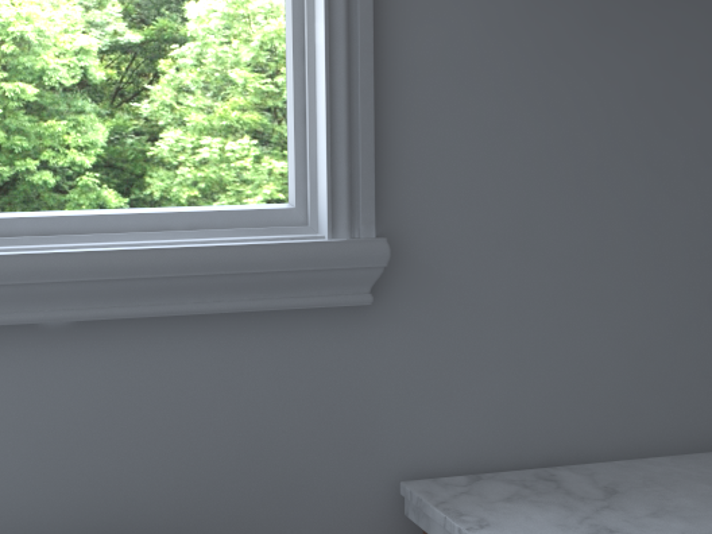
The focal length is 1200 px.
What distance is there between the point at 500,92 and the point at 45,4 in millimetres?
12720

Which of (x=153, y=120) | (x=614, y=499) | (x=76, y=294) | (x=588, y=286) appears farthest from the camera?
(x=153, y=120)

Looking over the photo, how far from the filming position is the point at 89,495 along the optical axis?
5.42ft

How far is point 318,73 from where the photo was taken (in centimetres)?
171

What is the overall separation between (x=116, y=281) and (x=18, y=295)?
0.13 meters

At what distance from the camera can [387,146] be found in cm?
174

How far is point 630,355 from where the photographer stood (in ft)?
6.25

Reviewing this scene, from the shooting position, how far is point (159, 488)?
168cm

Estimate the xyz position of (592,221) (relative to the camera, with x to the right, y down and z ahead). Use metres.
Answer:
(0.36, -0.07, 1.86)

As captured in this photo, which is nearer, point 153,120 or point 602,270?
point 602,270

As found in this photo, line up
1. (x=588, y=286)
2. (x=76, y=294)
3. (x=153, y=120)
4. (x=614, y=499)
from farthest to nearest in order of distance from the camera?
1. (x=153, y=120)
2. (x=588, y=286)
3. (x=614, y=499)
4. (x=76, y=294)

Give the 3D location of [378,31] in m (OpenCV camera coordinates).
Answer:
(0.03, -0.34, 1.72)

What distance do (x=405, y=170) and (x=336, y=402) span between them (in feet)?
1.16

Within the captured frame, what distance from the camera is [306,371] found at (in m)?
1.74

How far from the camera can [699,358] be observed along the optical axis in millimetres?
1943

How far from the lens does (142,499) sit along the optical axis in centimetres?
168

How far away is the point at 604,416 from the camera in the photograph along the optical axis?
6.23ft

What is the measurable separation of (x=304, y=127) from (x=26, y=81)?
12486mm

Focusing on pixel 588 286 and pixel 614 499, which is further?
pixel 588 286

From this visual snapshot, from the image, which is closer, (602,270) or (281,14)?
(602,270)

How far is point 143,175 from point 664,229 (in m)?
12.2

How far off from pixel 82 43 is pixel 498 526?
508 inches

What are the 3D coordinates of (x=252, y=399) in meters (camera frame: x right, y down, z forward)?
(-0.15, 0.19, 1.71)
